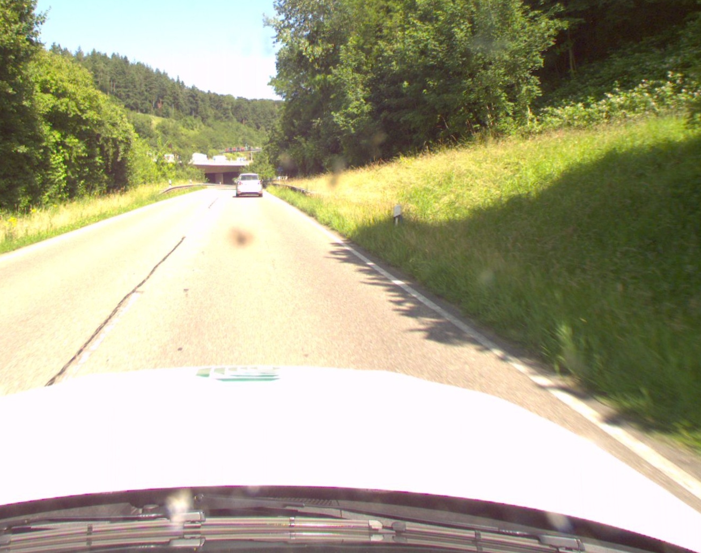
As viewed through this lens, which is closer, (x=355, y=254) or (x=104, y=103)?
(x=355, y=254)

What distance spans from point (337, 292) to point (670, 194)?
18.8ft

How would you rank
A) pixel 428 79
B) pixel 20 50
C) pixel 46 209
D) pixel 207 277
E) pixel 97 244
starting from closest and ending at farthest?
pixel 207 277, pixel 97 244, pixel 20 50, pixel 46 209, pixel 428 79

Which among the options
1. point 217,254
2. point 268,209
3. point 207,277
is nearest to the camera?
point 207,277

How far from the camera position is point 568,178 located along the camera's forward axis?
1180 cm

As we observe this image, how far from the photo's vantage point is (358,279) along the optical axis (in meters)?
7.66

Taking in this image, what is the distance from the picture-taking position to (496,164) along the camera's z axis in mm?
16621

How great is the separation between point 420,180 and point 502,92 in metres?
9.62

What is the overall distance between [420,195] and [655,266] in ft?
31.8

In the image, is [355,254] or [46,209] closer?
[355,254]

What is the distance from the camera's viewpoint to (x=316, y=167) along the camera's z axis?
161 ft

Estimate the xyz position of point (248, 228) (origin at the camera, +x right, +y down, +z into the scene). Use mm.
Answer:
(-2837, -1244, 14087)

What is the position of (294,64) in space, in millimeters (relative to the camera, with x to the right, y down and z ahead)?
(-5326, -20277, 48398)

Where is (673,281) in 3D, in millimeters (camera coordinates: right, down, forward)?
(3601, -41, 7184)

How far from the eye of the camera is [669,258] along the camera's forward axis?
7.38 m

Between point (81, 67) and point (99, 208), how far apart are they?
6182 millimetres

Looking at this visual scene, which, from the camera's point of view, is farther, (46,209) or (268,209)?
(268,209)

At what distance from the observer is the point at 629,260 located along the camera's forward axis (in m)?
7.84

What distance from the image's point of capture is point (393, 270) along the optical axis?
335 inches

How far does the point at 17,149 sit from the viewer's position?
1326cm

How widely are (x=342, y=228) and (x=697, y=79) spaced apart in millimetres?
7089

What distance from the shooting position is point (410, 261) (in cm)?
787

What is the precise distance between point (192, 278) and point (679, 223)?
262 inches
